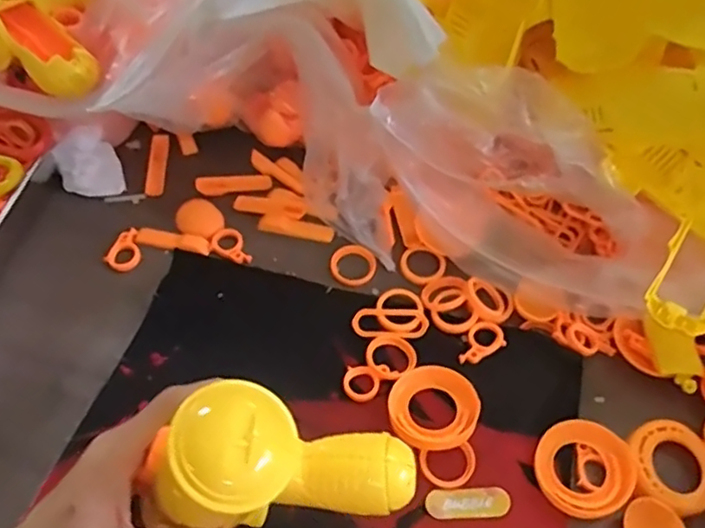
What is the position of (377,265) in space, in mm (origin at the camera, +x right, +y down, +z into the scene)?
(19, 1, 478)

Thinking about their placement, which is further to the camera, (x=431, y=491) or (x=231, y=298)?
(x=231, y=298)

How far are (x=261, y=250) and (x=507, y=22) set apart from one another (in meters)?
0.251

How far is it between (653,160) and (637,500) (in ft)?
0.758

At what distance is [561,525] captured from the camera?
0.372 m

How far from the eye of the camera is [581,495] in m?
0.378

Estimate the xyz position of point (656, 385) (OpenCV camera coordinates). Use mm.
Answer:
(210, 84, 422)

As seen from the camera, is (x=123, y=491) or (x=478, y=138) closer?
(x=123, y=491)

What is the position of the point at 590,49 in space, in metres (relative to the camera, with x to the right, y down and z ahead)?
(0.162, -0.146, 0.419)

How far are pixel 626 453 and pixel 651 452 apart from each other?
0.064ft

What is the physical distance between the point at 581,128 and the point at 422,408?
0.707 ft

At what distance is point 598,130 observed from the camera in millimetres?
434

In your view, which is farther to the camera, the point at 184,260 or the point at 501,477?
the point at 184,260

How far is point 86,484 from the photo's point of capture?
0.952 feet

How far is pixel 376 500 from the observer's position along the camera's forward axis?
0.934ft

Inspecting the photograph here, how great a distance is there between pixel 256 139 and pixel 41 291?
0.213 m

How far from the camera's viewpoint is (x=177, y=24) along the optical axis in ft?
1.395

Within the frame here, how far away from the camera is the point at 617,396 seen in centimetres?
42.1

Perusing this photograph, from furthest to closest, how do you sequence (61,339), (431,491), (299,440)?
(61,339)
(431,491)
(299,440)

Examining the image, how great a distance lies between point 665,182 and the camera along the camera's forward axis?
43.7 cm

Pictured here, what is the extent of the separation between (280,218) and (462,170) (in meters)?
0.156

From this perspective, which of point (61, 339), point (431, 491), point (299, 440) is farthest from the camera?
point (61, 339)

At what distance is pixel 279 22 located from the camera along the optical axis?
434mm
